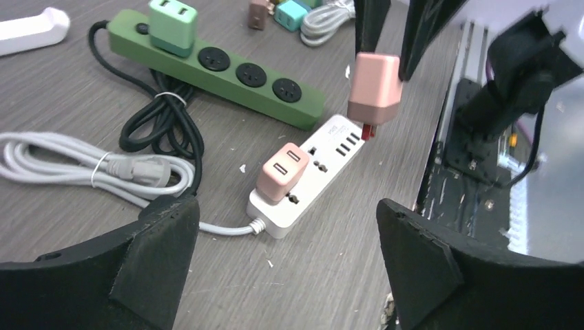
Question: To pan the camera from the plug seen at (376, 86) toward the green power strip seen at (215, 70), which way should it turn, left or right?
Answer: left

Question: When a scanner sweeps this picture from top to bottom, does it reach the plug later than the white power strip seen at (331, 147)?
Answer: no

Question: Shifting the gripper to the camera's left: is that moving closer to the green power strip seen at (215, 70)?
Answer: yes

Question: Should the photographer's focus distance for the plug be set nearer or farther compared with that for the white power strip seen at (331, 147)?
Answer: nearer

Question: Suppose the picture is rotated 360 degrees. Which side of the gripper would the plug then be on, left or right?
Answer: right

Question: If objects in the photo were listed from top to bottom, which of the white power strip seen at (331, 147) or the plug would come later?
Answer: the white power strip

